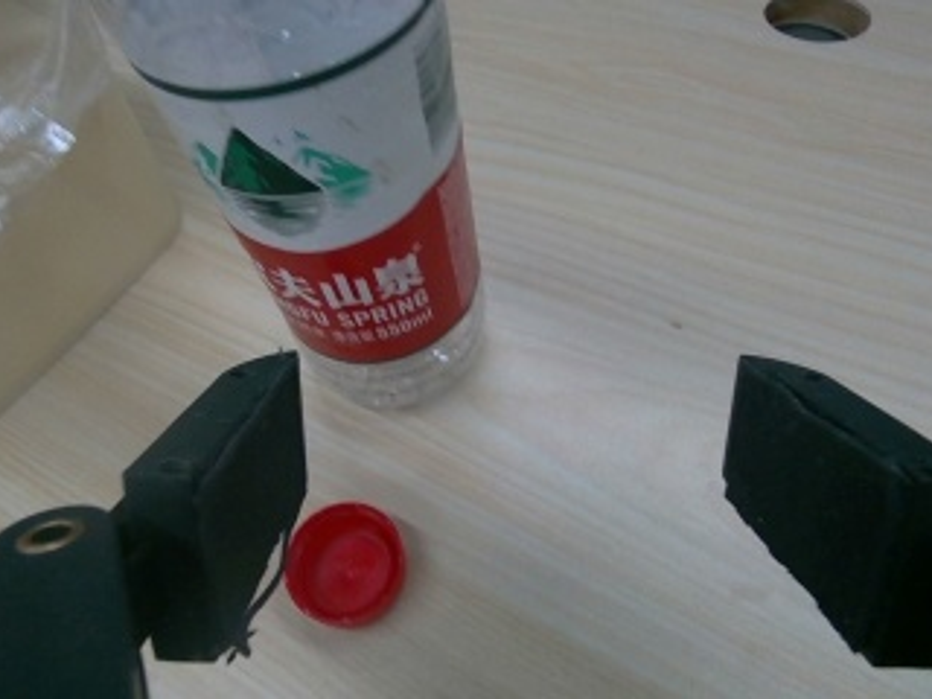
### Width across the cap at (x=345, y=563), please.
Probably around 3.4 centimetres.

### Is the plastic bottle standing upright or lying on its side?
Standing upright

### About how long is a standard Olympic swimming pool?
A standard Olympic swimming pool is 50 metres long.

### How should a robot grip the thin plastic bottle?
Grip it gently around the sides so that the thin plastic doesn't get crushed.

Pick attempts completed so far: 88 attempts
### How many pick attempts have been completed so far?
88 attempts

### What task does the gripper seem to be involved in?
Handling a bottle and its cap

